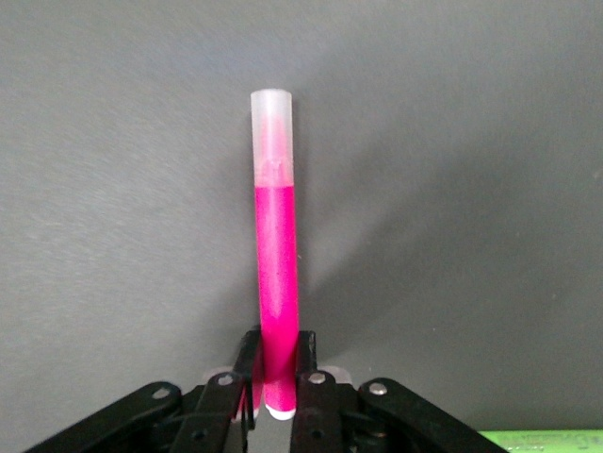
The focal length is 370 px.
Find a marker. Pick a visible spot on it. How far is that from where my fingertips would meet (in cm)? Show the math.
Where the fingertips would meet: pixel (281, 368), depth ~ 16.4 cm
Marker: pixel (278, 284), depth ~ 14.1 cm
Forward = object depth - fingertip depth = 14.1 - 16.4 = -2.3 cm
Right of the fingertips ~ 0.0 cm
Down from the fingertips ~ -4.1 cm
Distance = sqrt(forward**2 + right**2 + down**2) = sqrt((-2.3)**2 + 0.0**2 + (-4.1)**2) = 4.7 cm
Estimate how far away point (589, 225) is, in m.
0.175
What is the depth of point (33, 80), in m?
0.141
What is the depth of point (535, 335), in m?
0.180
